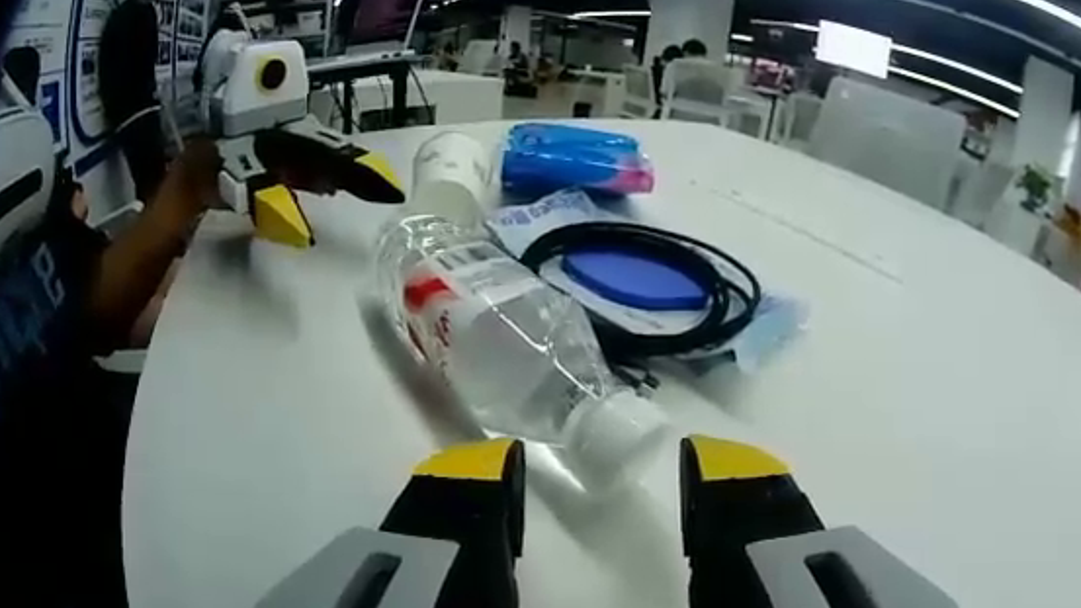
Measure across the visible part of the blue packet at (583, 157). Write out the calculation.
Actual size ~ 12.5 cm
Endpoints: (502, 161), (643, 155)
Size in pixels = sqrt((643 - 502)**2 + (161 - 155)**2) = 141 px
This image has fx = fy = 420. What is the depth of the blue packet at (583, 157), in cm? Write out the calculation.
Depth = focal length * actual size / size in pixels = 420 * 12.5 / 141 = 37.2 cm
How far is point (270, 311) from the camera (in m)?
0.194
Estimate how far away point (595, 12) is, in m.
4.789
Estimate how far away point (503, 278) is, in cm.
15.9
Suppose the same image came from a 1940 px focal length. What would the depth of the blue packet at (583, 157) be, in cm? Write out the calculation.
Depth = focal length * actual size / size in pixels = 1940 * 12.5 / 141 = 172.0 cm
